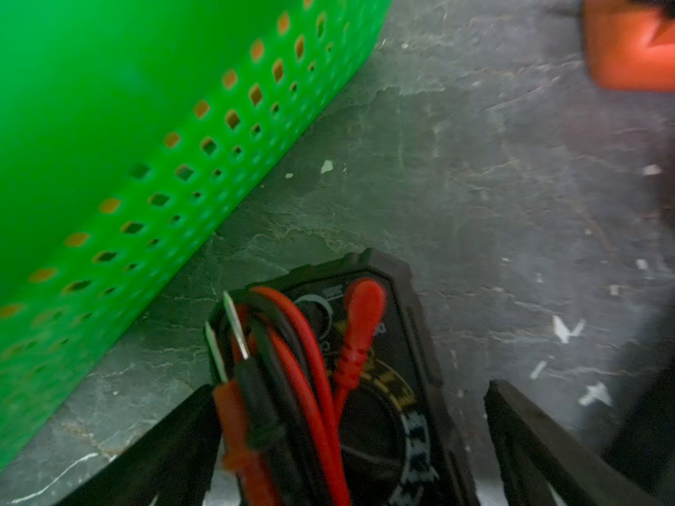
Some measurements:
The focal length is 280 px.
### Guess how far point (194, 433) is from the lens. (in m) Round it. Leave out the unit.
0.08

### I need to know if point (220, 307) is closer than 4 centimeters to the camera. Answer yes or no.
no

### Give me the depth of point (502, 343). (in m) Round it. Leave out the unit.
0.10

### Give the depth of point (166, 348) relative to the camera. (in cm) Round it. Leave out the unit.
11

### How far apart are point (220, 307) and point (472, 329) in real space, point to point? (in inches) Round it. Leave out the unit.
3

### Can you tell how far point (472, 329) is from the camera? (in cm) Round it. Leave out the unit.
10

